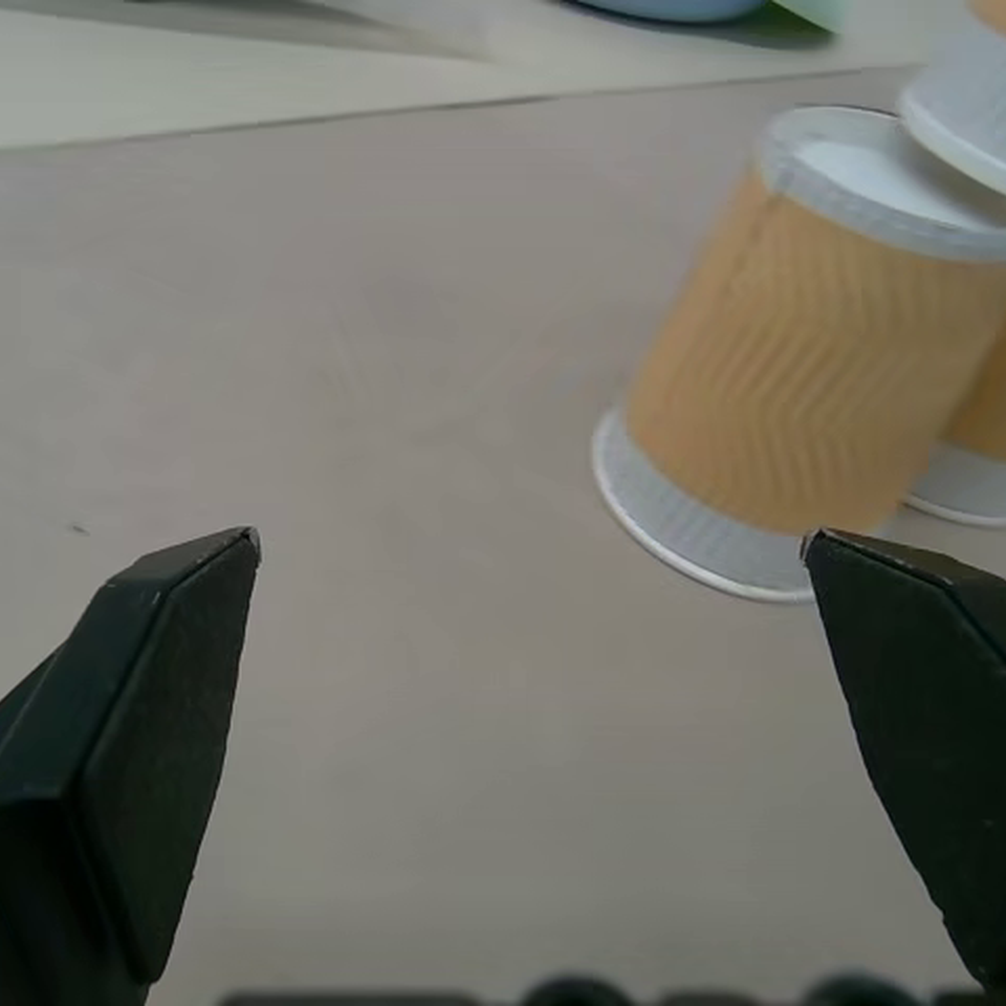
The scene depth at the paper cup at column 820, row 351 is 16.2 cm.
The width across the paper cup at column 820, row 351 works out to 6.1 cm.
